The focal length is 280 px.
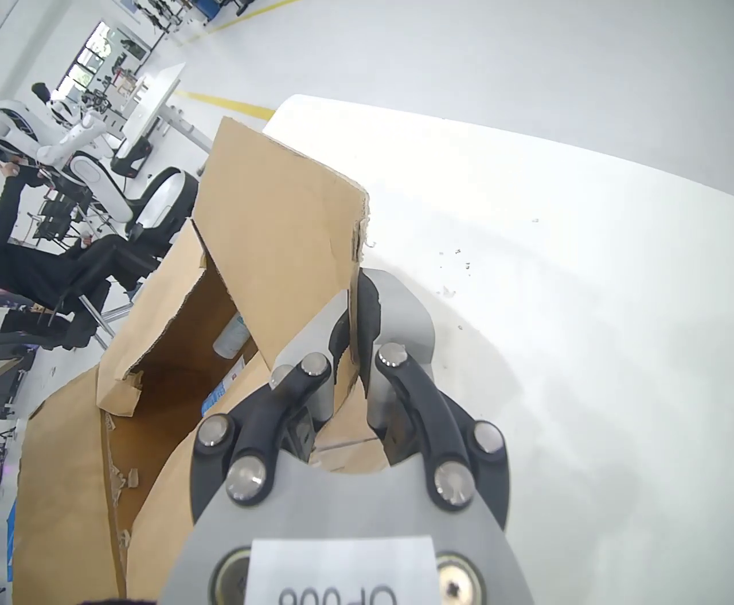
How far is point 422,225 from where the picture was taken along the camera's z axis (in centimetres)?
32.4

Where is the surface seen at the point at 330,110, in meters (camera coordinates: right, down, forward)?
(-0.041, -0.355, 0.519)

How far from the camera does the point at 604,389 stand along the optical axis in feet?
0.625

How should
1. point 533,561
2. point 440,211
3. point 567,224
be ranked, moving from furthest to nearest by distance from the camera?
point 440,211, point 567,224, point 533,561

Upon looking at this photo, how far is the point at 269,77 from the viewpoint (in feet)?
7.769

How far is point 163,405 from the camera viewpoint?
36.0 centimetres

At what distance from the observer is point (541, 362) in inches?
8.62

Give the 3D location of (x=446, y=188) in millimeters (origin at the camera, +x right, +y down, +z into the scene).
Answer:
(112, -125, 321)

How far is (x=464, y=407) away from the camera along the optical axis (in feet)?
0.794

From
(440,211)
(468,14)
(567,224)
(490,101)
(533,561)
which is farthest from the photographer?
(468,14)

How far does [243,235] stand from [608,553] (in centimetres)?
34.4

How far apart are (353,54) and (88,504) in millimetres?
2341

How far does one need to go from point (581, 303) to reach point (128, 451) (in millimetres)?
469

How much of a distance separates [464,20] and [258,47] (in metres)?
2.578

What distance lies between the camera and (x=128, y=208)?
6.461 ft

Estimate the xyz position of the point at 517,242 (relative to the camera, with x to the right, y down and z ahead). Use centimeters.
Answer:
(16.0, -5.0, 25.7)

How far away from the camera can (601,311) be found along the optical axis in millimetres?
204

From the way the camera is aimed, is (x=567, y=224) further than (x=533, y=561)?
Yes

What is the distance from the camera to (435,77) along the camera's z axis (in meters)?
1.260

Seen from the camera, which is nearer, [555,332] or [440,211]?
[555,332]

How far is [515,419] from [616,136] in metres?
1.052

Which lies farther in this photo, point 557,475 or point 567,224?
point 567,224
